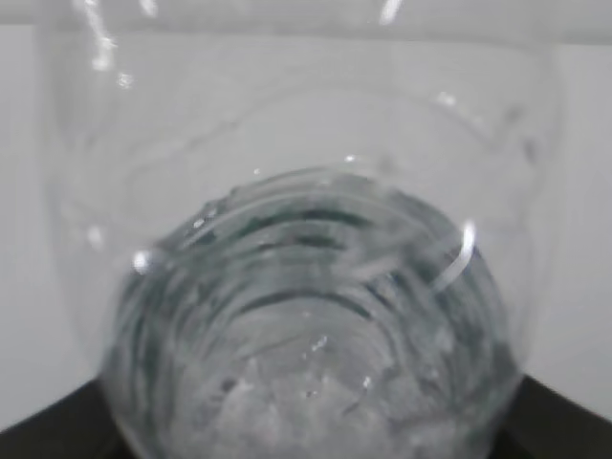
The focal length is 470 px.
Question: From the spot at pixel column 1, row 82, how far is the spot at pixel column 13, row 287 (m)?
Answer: ~0.216 metres

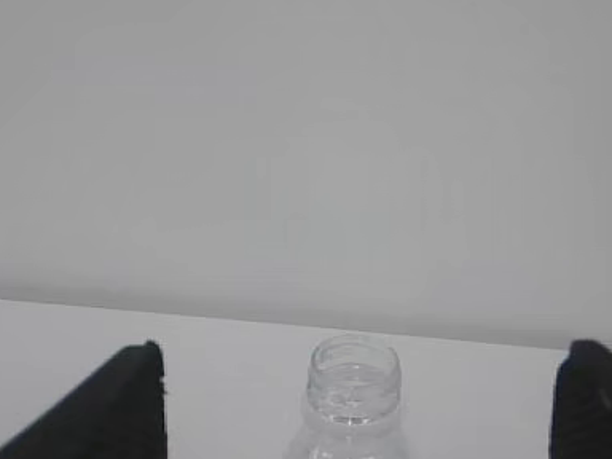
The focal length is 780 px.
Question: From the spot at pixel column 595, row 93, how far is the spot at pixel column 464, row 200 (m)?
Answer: ~0.107 metres

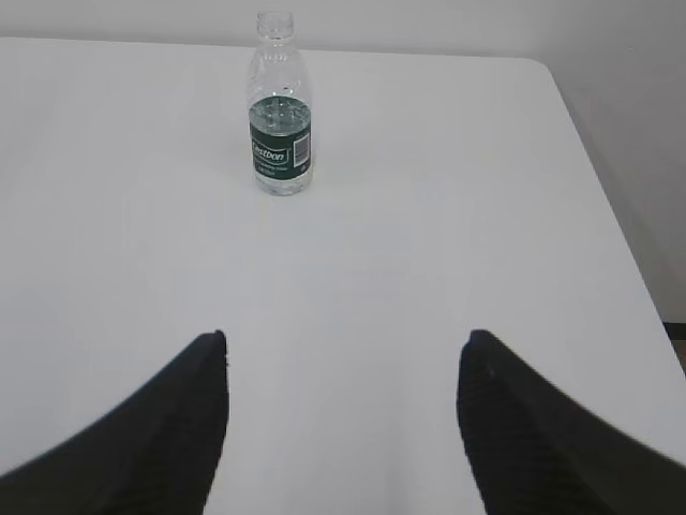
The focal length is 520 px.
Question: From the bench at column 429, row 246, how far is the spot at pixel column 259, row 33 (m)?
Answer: ~0.235 metres

